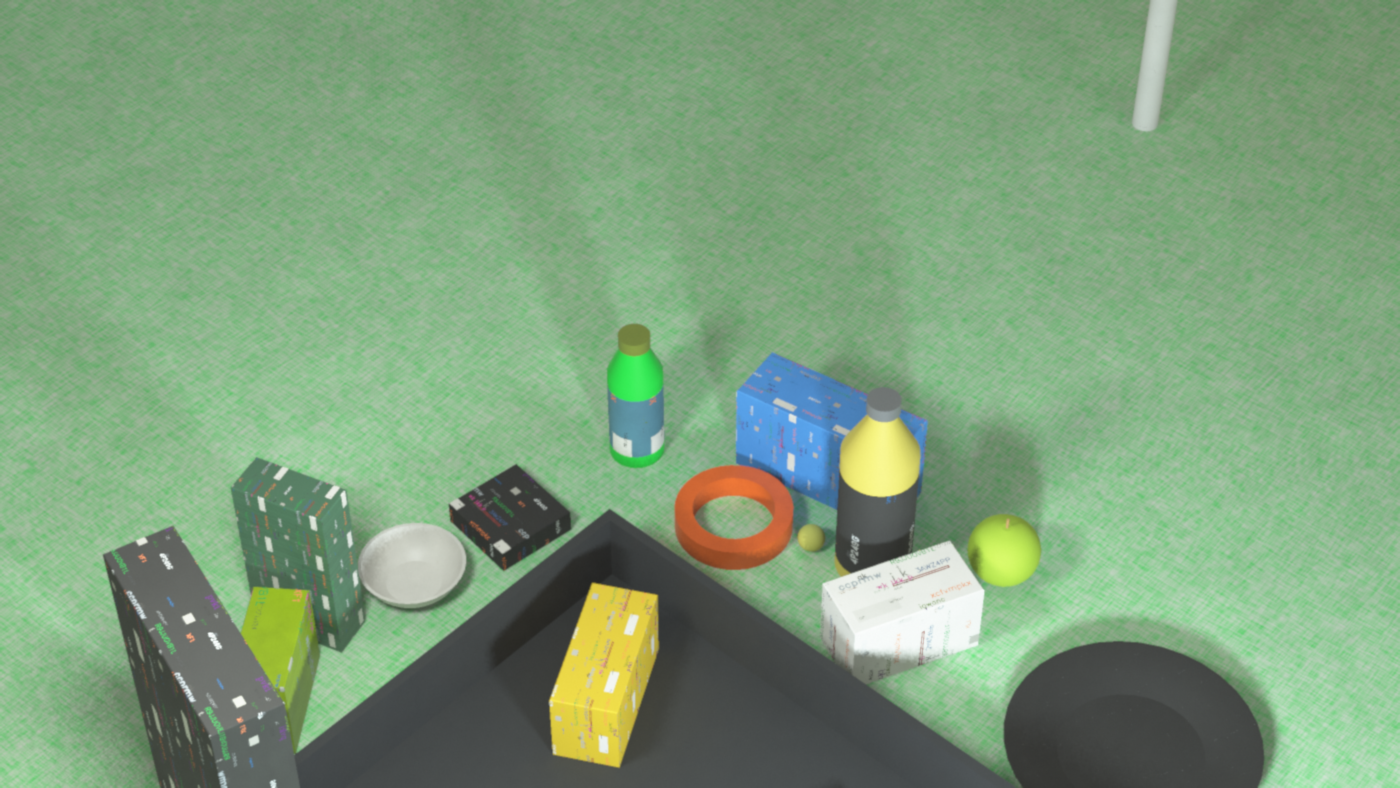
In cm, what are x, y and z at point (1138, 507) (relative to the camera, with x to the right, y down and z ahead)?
(40.8, 10.6, 237.0)

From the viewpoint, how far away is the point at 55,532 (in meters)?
2.348

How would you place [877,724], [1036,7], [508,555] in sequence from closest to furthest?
[877,724]
[508,555]
[1036,7]

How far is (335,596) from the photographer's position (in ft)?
7.205

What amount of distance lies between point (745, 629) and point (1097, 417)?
0.468 metres

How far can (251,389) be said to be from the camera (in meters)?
2.482

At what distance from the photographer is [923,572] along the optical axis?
7.261ft

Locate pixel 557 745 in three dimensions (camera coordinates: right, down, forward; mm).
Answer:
(-120, 297, 2151)

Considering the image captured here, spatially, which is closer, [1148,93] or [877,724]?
[877,724]

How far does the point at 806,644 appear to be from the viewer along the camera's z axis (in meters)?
2.155

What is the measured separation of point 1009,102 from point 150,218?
0.936 meters

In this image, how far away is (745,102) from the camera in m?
2.804

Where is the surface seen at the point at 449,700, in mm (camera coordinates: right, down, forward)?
(-216, 265, 2198)

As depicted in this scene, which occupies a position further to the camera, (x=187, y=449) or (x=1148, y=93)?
(x=1148, y=93)

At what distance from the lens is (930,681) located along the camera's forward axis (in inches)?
87.49

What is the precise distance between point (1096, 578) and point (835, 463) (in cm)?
25.8

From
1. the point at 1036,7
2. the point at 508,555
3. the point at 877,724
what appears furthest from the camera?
the point at 1036,7

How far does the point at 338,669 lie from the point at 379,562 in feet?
0.387

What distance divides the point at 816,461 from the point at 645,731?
0.317 metres

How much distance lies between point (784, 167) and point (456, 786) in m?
0.870

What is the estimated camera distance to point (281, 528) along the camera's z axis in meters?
2.158

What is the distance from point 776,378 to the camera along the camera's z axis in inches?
92.65

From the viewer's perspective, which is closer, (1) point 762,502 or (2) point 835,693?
(2) point 835,693
